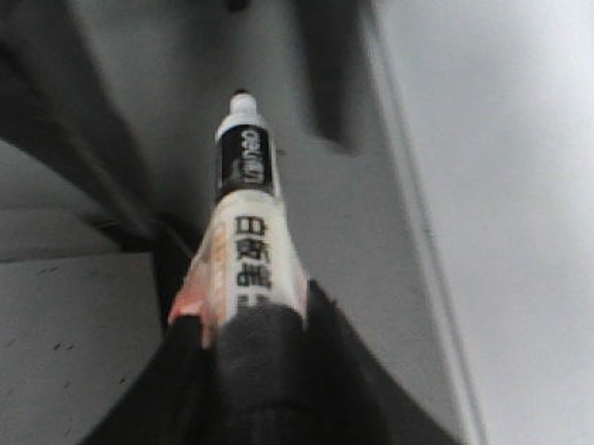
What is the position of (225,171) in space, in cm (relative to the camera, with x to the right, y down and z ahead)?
(-1.4, -1.0, 13.6)

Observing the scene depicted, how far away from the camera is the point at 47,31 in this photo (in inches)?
5.43

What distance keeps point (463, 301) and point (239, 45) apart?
0.87 metres

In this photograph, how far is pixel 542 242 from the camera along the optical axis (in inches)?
14.25

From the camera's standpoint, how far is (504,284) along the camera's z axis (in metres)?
0.39

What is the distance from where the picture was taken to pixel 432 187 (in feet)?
1.40

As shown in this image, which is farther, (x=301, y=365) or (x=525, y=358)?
(x=525, y=358)

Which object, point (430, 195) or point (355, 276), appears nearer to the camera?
point (430, 195)

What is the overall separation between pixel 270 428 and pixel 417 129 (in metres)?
0.37

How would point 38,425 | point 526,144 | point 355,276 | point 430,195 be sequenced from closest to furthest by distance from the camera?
1. point 526,144
2. point 430,195
3. point 38,425
4. point 355,276

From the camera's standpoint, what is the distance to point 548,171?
0.35m

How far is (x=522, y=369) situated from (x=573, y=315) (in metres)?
0.05

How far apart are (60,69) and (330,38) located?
2.27 inches

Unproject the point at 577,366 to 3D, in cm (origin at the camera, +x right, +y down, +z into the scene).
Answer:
(13.4, 6.8, 35.2)

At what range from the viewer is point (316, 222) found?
1125 mm

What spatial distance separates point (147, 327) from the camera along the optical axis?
90.2cm

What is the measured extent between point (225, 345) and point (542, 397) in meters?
0.31

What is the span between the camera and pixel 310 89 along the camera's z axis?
16.0 centimetres

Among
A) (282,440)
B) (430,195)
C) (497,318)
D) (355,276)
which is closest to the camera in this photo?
(282,440)

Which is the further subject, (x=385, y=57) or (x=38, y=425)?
(x=38, y=425)

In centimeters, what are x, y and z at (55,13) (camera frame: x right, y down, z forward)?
(-5.1, -4.4, 14.2)

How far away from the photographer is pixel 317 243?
1.12 m
